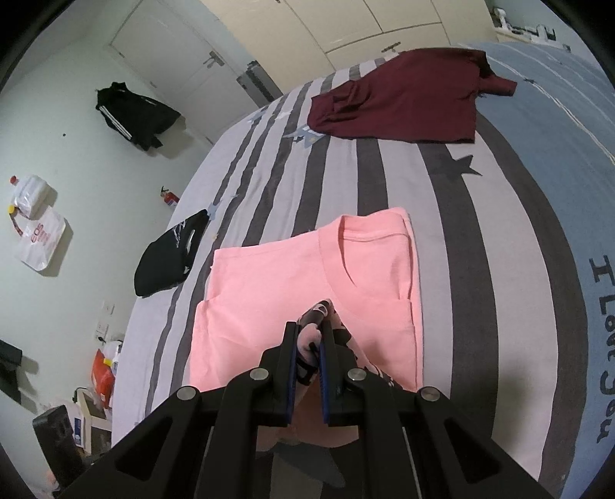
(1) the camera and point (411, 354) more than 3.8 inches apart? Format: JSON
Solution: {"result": true}
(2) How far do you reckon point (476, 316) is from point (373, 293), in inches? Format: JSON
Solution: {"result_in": 3.9}
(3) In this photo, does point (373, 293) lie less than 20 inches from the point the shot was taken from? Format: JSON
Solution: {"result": true}
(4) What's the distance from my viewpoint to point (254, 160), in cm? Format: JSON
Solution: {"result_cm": 56.5}
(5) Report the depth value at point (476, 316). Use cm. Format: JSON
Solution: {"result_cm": 16.1}
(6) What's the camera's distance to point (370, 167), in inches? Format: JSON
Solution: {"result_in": 12.7}
